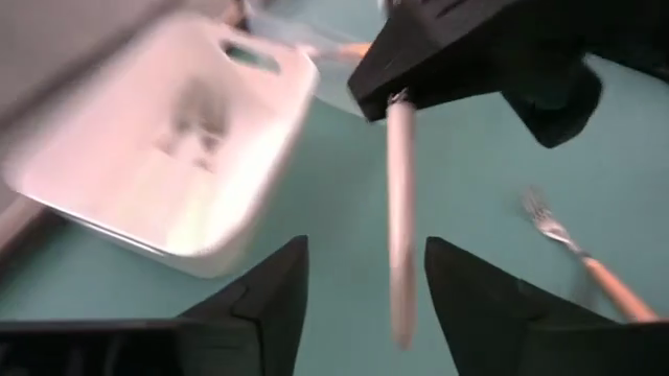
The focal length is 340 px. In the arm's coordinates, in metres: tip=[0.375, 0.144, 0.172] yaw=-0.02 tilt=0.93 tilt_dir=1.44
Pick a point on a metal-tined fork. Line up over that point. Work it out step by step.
Metal-tined fork: pixel (630, 304)
Going straight down, the gripper lands at: (320, 336)
Offset right in the image ≈ 0.274 m
Offset up in the image ≈ 0.031 m
Image right, in the arm's axes = (cos(yaw), sin(yaw)) = (cos(-0.02), sin(-0.02)) = (1.000, -0.020)
Image up, in the arm's axes = (-sin(yaw), cos(yaw)) = (0.020, 1.000)
Move = offset right × image right + offset up × image up = 0.274 × (1.000, -0.020) + 0.031 × (0.020, 1.000) = (0.275, 0.026) m
New position = tip + move = (0.375, 0.144) + (0.275, 0.026) = (0.650, 0.170) m
Distance to move = √(0.275² + 0.026²) = 0.276 m
Lined up before the move (within 0.02 m)? 0.276 ≥ 0.02, so no
